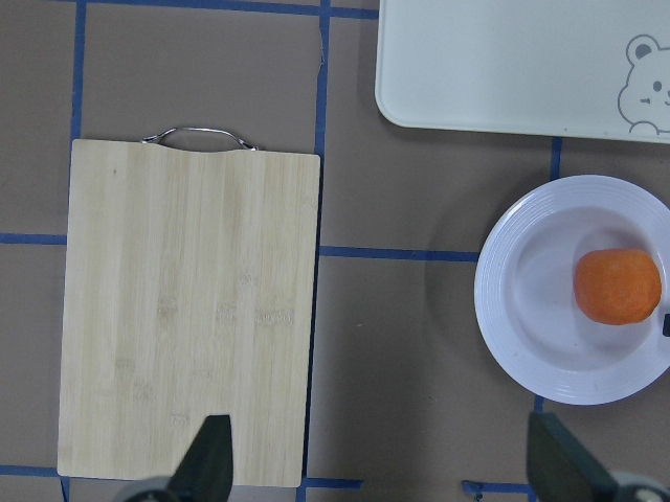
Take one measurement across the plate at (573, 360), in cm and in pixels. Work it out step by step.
True size ≈ 21.8 cm
Opposite edges: (572, 177), (572, 403)
Apparent size = 403 - 177 = 226 px
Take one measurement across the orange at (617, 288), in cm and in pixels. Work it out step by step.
True size ≈ 6.9 cm
Opposite edges: (617, 249), (617, 324)
Apparent size = 324 - 249 = 75 px
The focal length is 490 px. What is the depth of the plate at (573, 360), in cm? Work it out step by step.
Depth = focal length × true size / apparent size = 490 × 21.8 / 226 = 47.3 cm
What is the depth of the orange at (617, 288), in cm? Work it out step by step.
Depth = focal length × true size / apparent size = 490 × 6.9 / 75 = 45.1 cm
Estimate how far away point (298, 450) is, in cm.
48.2
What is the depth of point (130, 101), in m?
0.478
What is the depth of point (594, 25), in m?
0.487
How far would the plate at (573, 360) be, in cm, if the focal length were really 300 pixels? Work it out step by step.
Depth = focal length × true size / apparent size = 300 × 21.8 / 226 = 28.9 cm
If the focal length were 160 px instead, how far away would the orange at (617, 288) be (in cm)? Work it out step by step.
Depth = focal length × true size / apparent size = 160 × 6.9 / 75 = 14.7 cm
